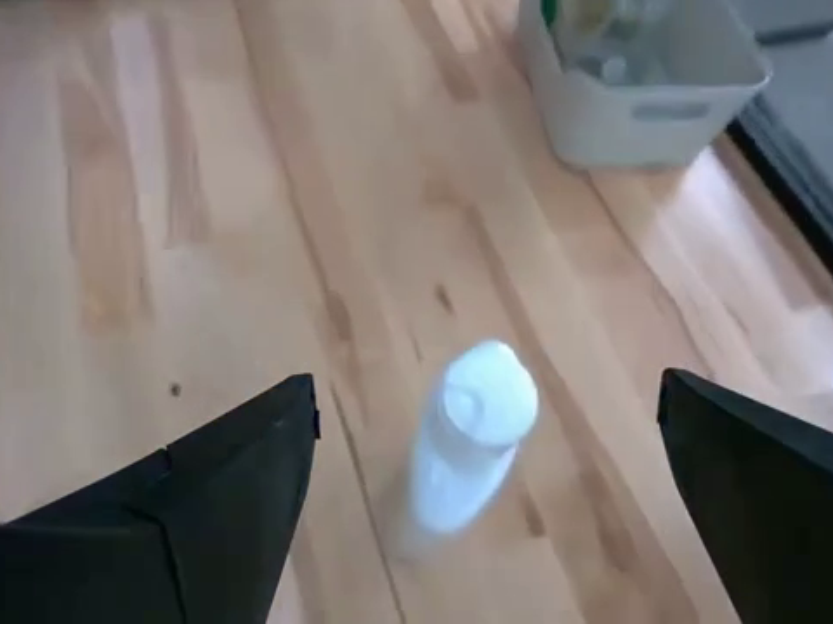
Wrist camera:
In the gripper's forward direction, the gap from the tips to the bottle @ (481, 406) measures 0.034 m.
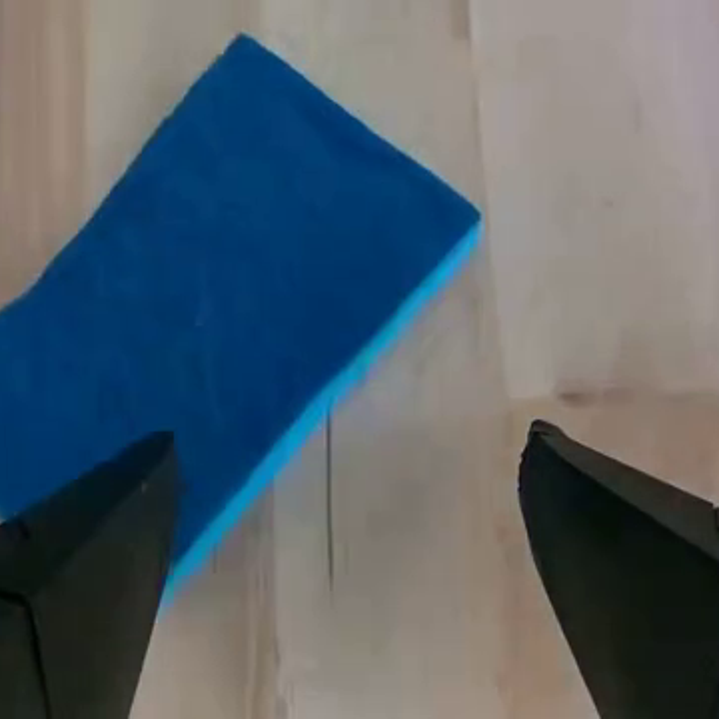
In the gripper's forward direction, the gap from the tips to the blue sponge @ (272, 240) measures 0.028 m.
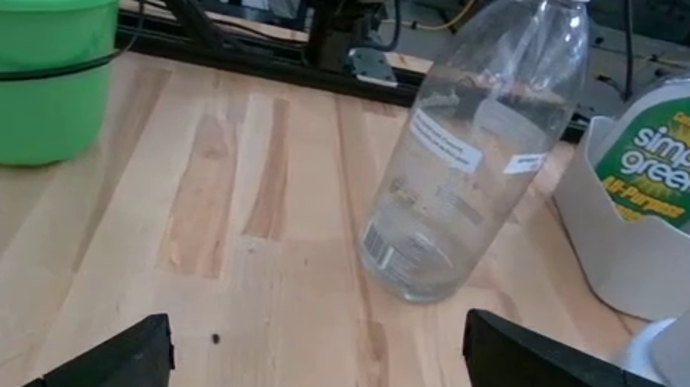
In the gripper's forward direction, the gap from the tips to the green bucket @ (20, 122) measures 0.235 m.
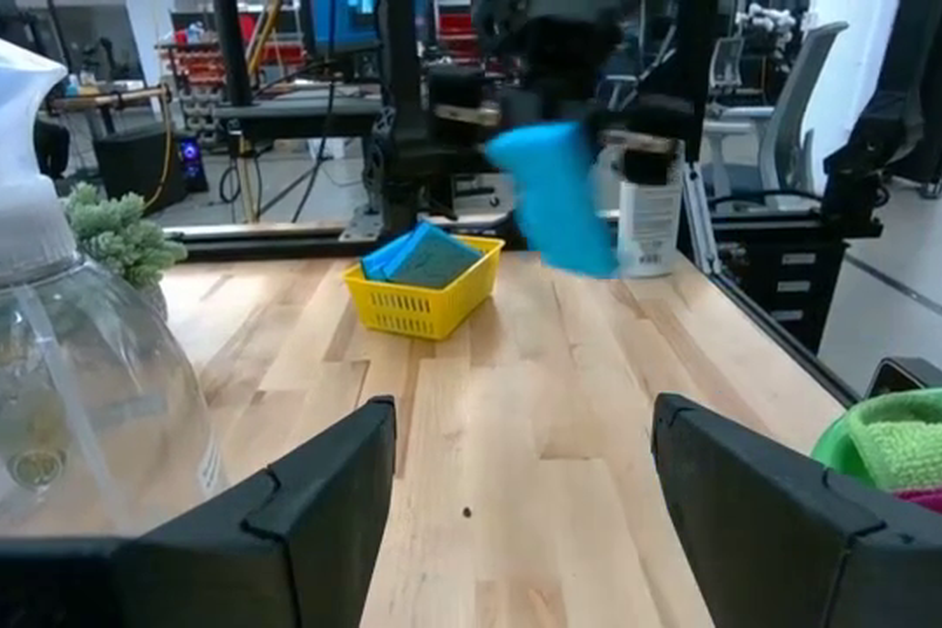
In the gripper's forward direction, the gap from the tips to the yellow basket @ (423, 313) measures 0.400 m.
